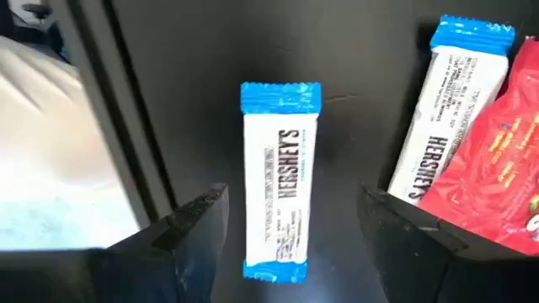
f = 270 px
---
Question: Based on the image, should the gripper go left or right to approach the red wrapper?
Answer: right

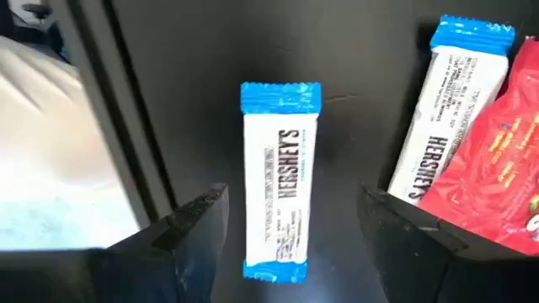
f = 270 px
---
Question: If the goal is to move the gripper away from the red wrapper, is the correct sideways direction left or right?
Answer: left

